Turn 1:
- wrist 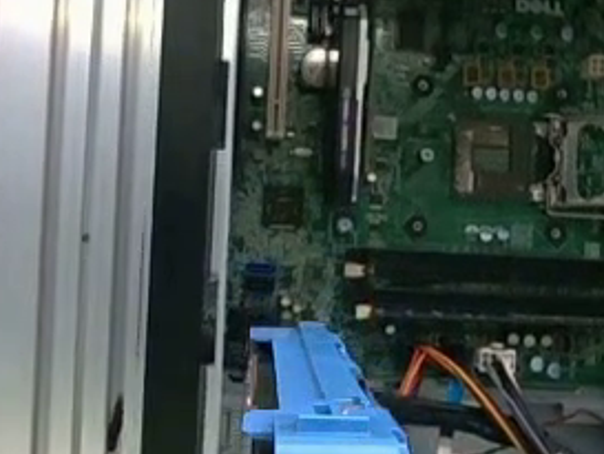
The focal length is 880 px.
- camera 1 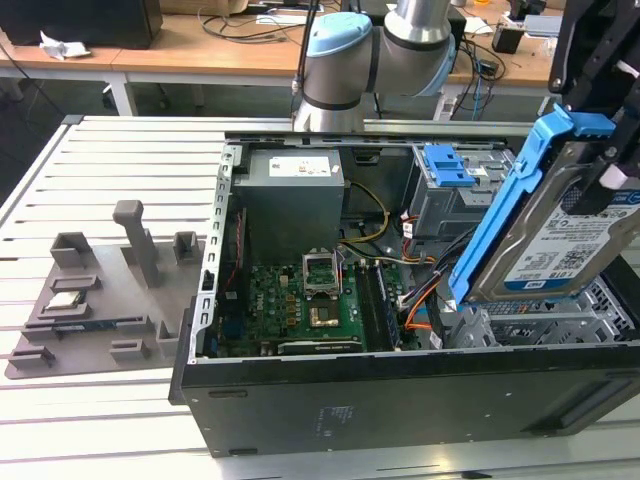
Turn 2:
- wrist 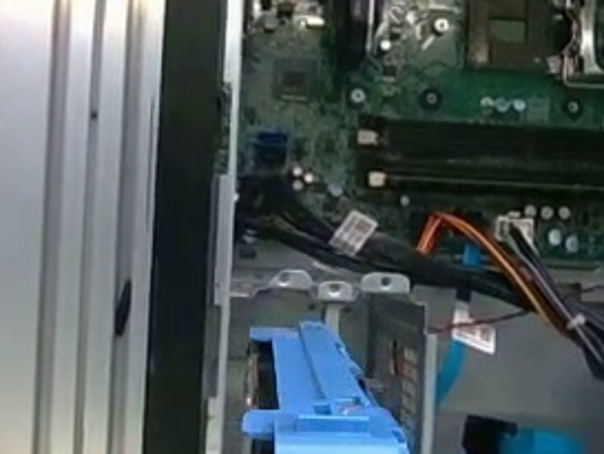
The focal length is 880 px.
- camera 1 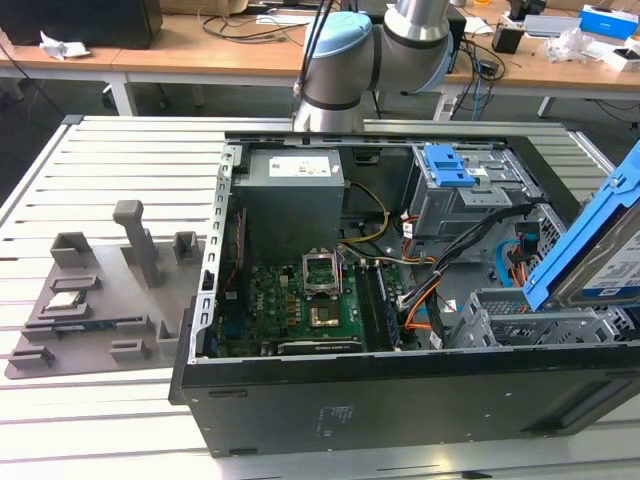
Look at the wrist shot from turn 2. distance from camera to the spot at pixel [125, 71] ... 471 millimetres
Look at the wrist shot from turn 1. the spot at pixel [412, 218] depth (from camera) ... 468 millimetres
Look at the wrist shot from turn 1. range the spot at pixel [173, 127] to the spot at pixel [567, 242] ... 255 millimetres
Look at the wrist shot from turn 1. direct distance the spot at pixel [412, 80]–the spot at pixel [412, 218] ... 73 millimetres
